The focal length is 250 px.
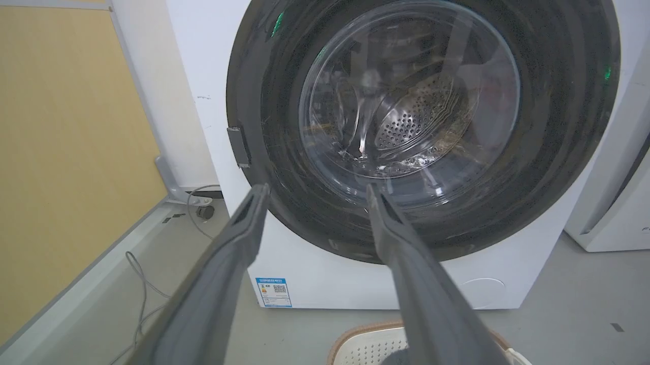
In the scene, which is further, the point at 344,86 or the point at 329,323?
the point at 329,323

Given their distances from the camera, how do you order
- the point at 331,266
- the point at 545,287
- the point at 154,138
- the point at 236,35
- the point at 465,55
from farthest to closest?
the point at 154,138
the point at 545,287
the point at 331,266
the point at 465,55
the point at 236,35

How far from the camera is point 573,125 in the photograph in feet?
0.96

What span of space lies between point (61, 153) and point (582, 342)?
1341 millimetres

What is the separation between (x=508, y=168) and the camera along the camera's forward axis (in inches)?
13.76

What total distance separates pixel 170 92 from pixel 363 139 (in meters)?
0.81

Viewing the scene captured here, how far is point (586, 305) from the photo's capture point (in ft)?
1.81

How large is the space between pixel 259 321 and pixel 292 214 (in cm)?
37.0

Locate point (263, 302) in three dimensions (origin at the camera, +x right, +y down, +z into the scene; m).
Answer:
(-0.141, 0.302, 0.592)

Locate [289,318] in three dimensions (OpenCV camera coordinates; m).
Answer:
(-0.082, 0.347, 0.602)

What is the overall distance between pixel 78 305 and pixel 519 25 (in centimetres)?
116.9

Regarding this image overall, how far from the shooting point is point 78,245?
2.250 feet

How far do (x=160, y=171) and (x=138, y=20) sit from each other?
0.53 metres

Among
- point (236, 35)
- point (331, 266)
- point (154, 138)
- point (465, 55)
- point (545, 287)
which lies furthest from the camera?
point (154, 138)

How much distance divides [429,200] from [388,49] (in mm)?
247

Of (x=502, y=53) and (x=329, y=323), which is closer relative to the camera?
(x=502, y=53)

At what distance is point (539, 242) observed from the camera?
0.44m

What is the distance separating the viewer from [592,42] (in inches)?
9.75

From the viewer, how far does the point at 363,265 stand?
498 millimetres

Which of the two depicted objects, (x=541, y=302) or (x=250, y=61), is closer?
(x=250, y=61)

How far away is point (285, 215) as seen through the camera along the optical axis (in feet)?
1.34

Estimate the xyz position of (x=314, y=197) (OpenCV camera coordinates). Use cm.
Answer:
(-1.4, 3.4, 41.0)

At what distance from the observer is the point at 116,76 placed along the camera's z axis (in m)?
0.79
